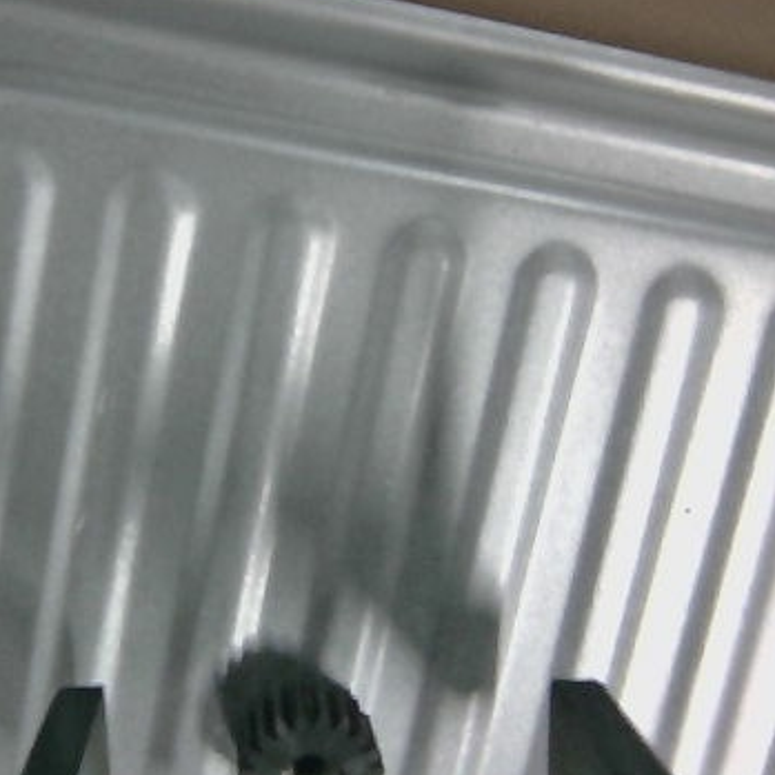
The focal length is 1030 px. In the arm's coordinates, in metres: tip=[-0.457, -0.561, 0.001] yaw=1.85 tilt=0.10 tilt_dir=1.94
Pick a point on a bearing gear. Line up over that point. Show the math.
Bearing gear: pixel (300, 771)
Going straight down, the gripper lands at: (324, 731)
Error right in the image ≈ -0.006 m
Error up in the image ≈ -0.002 m
Image right, in the arm's axes = (cos(yaw), sin(yaw)) = (cos(1.85), sin(1.85)) = (-0.276, 0.961)
Image up, in the arm's axes = (-sin(yaw), cos(yaw)) = (-0.961, -0.276)
Move = error right × image right + error up × image up = -0.006 × (-0.276, 0.961) + (-0.002) × (-0.961, -0.276) = (0.004, -0.005) m
New position = tip + move = (-0.457, -0.561) + (0.004, -0.005) = (-0.453, -0.566) m
Length of the move = √(0.004² + (-0.005)²) = 0.006 m
Lined up before the move (within 0.02 m)? 0.006 < 0.02, so yes
